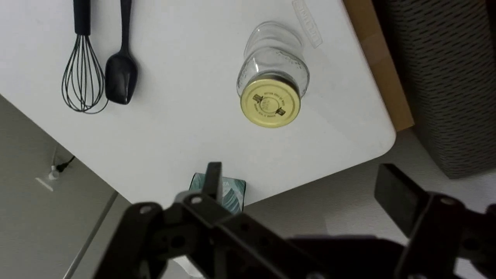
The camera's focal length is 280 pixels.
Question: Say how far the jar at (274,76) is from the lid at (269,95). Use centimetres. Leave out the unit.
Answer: 2.1

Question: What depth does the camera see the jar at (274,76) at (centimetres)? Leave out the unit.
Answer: 29.5

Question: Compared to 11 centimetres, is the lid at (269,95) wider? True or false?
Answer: False

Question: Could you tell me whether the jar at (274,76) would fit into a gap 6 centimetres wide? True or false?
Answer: False

